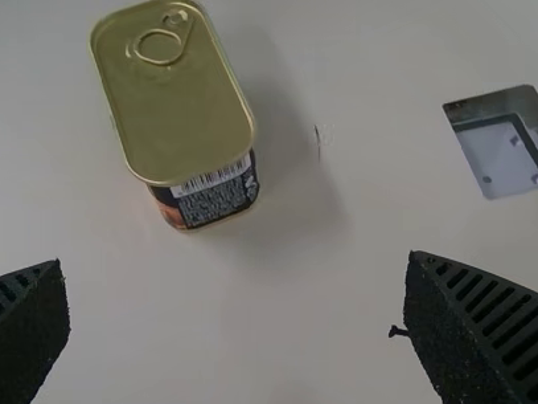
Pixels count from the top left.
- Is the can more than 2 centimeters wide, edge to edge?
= yes
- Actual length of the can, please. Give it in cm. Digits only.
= 11.0
